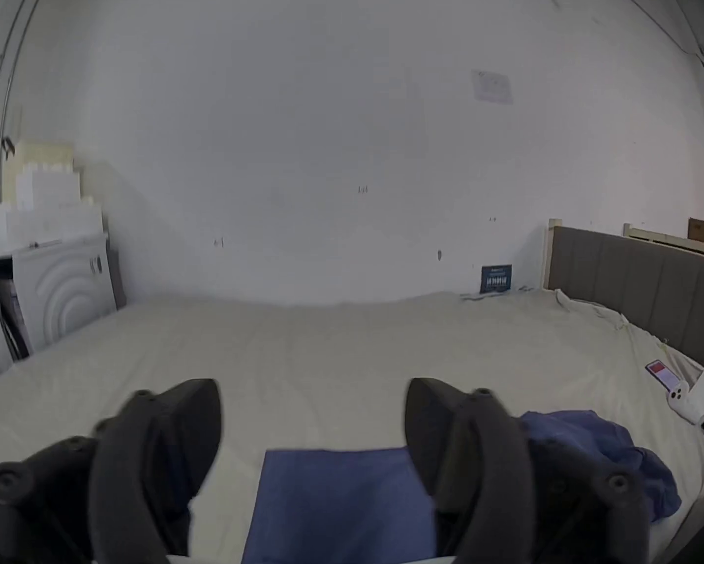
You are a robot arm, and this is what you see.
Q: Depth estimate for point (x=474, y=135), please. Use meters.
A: 1.068 metres
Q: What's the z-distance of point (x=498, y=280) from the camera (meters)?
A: 1.248 metres
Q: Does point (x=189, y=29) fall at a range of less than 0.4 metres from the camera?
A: no
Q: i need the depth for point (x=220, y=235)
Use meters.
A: 1.119 metres
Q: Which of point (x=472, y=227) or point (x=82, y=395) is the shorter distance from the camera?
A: point (x=82, y=395)
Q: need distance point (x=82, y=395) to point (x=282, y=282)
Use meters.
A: 0.887 metres
